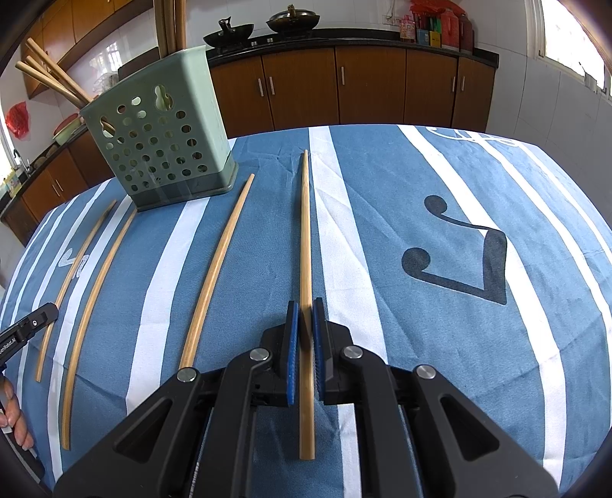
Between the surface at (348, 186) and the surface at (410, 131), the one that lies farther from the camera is the surface at (410, 131).
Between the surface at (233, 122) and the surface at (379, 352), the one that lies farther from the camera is the surface at (233, 122).
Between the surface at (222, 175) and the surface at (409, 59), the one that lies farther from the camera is the surface at (409, 59).
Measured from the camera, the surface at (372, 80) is 41.1 inches away.
